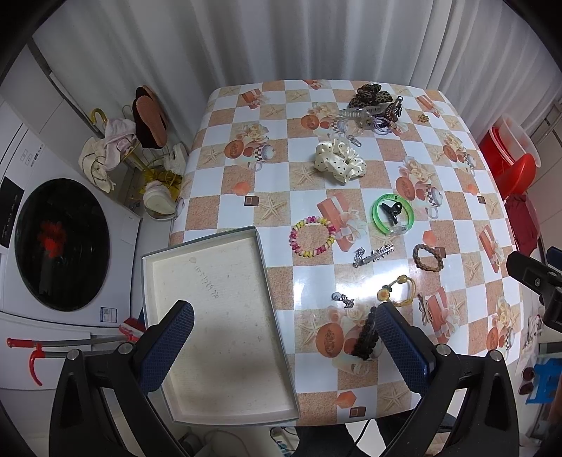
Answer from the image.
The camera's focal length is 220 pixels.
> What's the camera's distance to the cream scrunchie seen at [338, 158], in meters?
That's 0.335 meters.
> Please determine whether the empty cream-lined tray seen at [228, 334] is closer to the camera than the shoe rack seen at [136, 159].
Yes.
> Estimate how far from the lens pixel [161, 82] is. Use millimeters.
Estimated at 551 millimeters.
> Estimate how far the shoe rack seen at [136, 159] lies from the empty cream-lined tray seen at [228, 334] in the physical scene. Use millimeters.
Looks like 919 millimeters.
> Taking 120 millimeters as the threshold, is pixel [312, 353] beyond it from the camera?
Yes.
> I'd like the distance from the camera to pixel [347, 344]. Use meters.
The depth is 0.288 meters.
